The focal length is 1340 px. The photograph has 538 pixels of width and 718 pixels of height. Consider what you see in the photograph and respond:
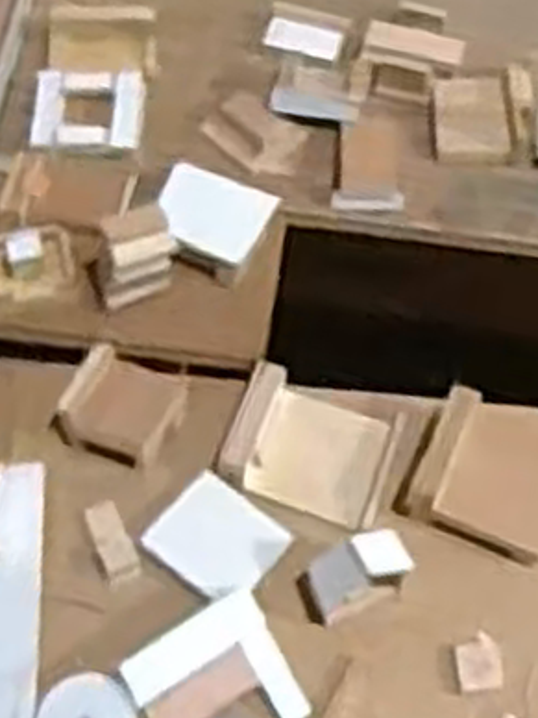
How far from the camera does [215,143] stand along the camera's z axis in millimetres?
994

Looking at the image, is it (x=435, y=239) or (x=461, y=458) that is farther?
(x=435, y=239)

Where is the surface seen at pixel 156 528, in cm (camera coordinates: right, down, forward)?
(-7.0, 10.5, 85.7)

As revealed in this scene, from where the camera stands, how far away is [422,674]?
822 mm

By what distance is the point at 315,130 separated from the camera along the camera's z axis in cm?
99.1

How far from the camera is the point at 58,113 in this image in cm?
97.4

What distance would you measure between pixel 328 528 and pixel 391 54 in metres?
0.373

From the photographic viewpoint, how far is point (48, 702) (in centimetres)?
79.2

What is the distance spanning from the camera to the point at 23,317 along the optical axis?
0.908m

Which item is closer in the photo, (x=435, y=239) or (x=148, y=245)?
(x=148, y=245)

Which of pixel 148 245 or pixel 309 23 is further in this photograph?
pixel 309 23

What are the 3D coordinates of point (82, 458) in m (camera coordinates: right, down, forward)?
(-0.120, 0.063, 0.882)

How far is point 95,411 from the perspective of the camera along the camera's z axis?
881 millimetres

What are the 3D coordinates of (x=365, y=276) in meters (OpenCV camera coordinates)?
(0.070, -0.060, 0.971)

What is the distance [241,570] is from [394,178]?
1.030ft

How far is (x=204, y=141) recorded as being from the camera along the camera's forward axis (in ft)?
3.271

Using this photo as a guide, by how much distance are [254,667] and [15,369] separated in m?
0.246

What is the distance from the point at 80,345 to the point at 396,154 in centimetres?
27.2

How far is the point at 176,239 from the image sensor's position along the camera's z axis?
2.898ft

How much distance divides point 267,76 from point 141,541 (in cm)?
36.7

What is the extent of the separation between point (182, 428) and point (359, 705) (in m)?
0.207
